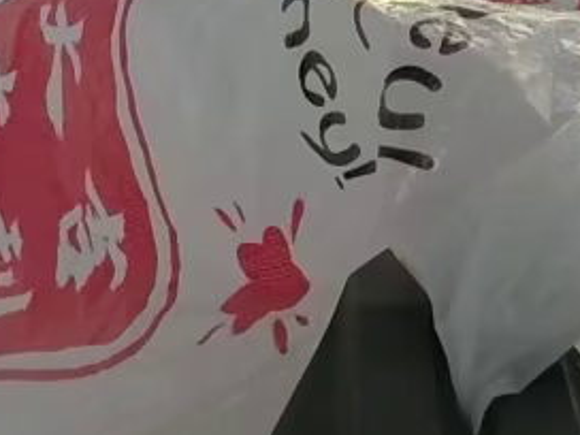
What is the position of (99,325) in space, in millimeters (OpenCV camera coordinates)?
(-32, 18, 143)

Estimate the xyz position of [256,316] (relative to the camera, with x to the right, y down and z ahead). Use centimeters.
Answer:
(-0.5, 1.4, 12.0)

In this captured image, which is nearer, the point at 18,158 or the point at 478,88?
the point at 478,88

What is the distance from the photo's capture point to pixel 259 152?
12.1 cm

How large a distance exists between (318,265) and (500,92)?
0.04m

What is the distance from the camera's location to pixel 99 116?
153mm

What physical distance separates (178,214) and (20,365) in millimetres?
43

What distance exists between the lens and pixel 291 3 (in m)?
0.12

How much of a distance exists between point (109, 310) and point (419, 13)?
7.5 centimetres

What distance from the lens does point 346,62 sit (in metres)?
0.10

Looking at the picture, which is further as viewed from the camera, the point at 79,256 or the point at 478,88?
the point at 79,256

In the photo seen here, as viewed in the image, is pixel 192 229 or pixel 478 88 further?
pixel 192 229

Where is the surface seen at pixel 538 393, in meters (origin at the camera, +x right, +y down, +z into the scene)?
(0.019, 0.014, 0.064)

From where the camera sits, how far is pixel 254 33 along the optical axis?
0.409 ft

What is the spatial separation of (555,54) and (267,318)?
0.181ft

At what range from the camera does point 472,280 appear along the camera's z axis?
7.0 centimetres

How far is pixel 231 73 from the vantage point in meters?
0.13

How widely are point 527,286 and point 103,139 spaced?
102mm

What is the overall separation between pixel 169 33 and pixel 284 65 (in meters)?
0.03

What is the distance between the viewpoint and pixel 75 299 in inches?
5.91

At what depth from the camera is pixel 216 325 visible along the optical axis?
0.13m
